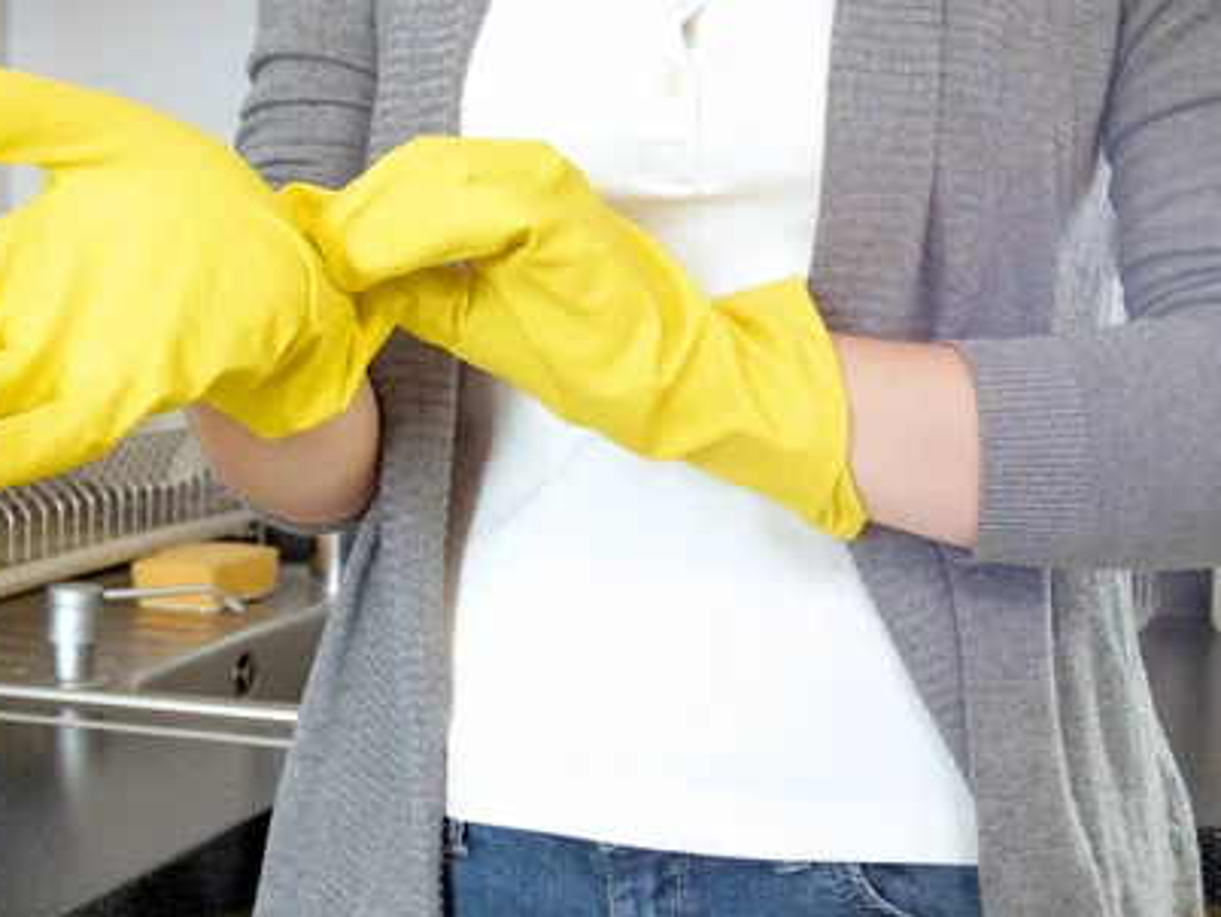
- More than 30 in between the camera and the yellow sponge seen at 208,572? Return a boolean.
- True
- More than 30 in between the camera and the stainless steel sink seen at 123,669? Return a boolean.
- True
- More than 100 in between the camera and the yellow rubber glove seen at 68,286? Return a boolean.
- False
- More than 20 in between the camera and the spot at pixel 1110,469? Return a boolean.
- True
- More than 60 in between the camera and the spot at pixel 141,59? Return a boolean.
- True
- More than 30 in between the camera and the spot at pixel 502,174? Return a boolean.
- True
